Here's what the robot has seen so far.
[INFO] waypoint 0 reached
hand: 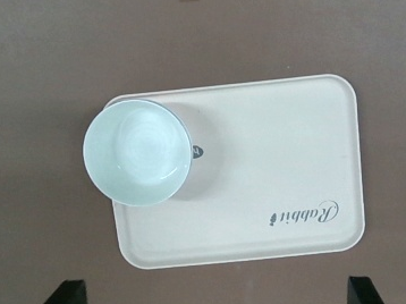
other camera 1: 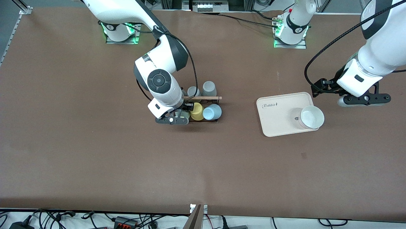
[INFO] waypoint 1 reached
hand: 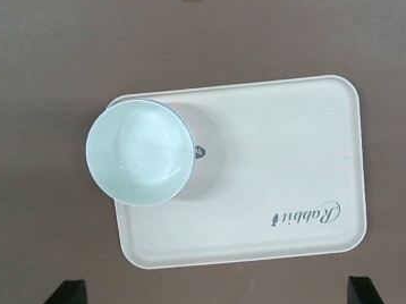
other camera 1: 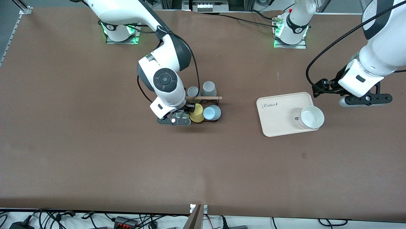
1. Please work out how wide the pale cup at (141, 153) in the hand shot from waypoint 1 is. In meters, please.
0.118 metres
